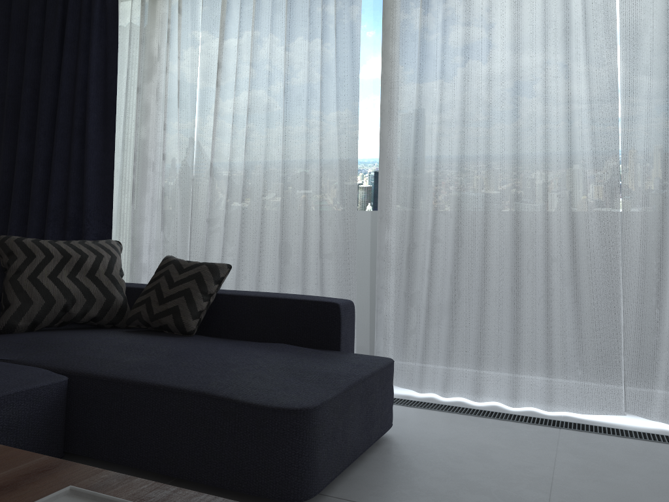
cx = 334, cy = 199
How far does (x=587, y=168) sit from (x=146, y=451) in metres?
2.19

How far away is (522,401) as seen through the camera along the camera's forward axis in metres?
2.70

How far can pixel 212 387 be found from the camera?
1743 mm

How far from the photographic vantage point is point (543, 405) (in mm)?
2657

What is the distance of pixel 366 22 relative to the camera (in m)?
3.36

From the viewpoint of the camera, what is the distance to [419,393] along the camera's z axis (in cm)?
294

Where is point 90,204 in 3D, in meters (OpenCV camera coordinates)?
(-1.62, 0.04, 3.84)

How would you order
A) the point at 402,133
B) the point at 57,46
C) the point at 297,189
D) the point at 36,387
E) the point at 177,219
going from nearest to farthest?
the point at 36,387
the point at 402,133
the point at 297,189
the point at 177,219
the point at 57,46

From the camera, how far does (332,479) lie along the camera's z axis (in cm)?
173

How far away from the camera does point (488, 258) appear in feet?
9.21

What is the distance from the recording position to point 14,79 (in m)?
4.23

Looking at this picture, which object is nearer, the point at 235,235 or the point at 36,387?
the point at 36,387

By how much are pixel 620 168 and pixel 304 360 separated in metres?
1.81

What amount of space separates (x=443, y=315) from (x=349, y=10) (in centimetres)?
177

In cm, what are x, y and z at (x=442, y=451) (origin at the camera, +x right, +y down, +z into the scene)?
(40, 92, 211)

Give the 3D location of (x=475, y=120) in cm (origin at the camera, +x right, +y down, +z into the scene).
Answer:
(71, -40, 291)

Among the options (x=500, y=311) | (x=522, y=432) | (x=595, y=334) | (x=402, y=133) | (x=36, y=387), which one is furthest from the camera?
(x=402, y=133)

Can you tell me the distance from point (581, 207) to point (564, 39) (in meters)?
0.79

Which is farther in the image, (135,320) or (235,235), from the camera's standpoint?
(235,235)

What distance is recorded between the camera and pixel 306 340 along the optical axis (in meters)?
2.51

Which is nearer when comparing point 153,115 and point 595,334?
point 595,334

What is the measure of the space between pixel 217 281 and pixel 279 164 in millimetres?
986

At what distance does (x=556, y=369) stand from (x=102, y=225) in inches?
113
